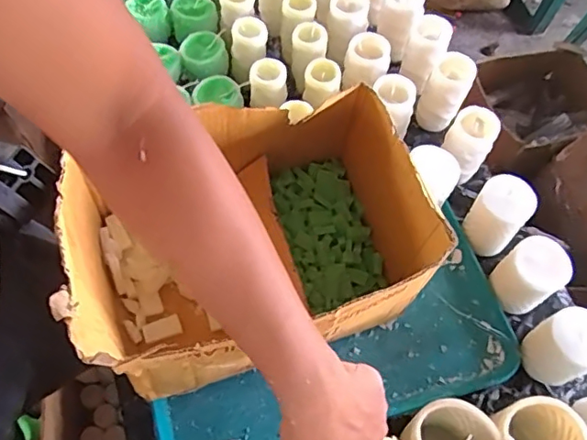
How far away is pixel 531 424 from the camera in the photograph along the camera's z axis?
573 millimetres

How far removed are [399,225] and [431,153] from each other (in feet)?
0.440

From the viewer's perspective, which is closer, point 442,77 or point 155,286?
point 155,286

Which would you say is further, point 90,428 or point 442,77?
point 90,428

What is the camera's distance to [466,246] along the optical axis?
2.348 ft

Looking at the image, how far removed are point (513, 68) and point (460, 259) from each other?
3.417ft

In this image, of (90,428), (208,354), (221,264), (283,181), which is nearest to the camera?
(221,264)

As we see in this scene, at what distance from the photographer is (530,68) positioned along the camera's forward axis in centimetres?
152.1

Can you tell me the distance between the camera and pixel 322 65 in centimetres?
73.9

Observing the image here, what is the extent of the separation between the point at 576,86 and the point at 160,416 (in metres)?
1.397

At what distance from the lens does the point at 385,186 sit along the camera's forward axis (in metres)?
0.624

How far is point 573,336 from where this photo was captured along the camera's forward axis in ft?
1.949

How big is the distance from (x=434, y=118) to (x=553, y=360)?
0.372 meters

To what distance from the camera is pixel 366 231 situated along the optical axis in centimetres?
68.9

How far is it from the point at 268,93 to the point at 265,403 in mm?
399

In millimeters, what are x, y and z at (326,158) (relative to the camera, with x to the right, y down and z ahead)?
(44, -81, 705)

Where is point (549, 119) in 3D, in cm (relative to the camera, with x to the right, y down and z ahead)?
(71.0, -27.8, 149.6)

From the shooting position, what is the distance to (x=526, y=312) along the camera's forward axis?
68.8 centimetres

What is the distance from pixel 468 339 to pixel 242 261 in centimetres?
41.8

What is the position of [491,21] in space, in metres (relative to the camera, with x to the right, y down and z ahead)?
(0.702, -0.705, 1.918)

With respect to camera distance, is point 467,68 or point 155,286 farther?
point 467,68

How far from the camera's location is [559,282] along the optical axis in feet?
2.046

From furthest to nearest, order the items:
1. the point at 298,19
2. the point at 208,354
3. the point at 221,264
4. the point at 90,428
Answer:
the point at 90,428 → the point at 298,19 → the point at 208,354 → the point at 221,264
